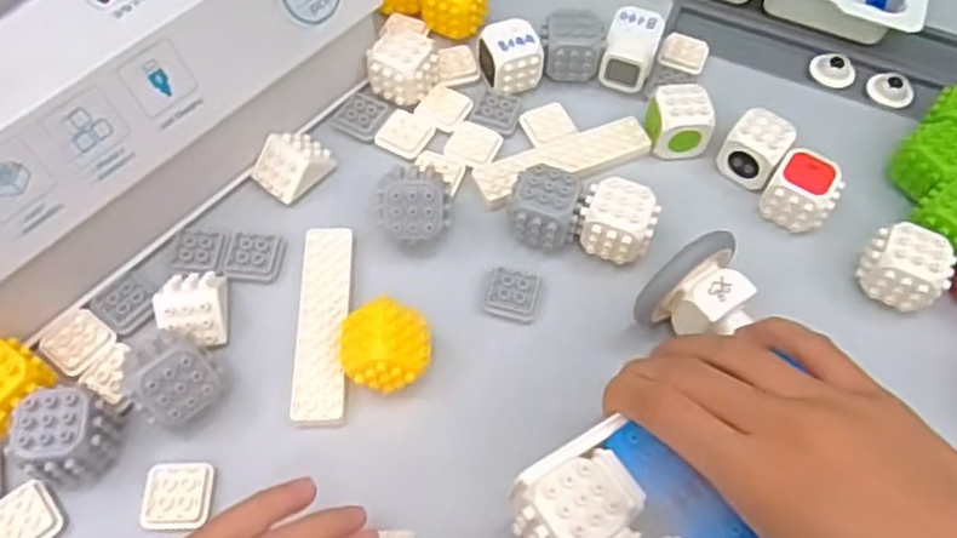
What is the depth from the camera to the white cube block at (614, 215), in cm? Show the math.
Edges: (630, 180), (605, 260)
Actual span across the view ≈ 4.3 cm
Span in pixels = √((630 - 605)² + (260 - 180)²) = 84 px
Focal length ≈ 770 px
Depth = focal length · actual span / span in pixels = 770 · 4.3 / 84 = 39.4 cm
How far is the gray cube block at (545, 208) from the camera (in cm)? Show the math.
Edges: (545, 165), (545, 251)
Actual span across the view ≈ 4.4 cm
Span in pixels = 251 - 165 = 86 px
Depth = focal length · actual span / span in pixels = 770 · 4.4 / 86 = 39.4 cm
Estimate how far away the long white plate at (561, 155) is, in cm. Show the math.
Edges: (478, 190), (645, 132)
Actual span across the view ≈ 9.8 cm
Span in pixels = √((645 - 478)² + (190 - 132)²) = 177 px
Depth = focal length · actual span / span in pixels = 770 · 9.8 / 177 = 42.6 cm
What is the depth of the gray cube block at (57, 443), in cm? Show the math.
Edges: (7, 437), (122, 437)
Actual span across the view ≈ 4.9 cm
Span in pixels = 122 - 7 = 115 px
Depth = focal length · actual span / span in pixels = 770 · 4.9 / 115 = 32.8 cm
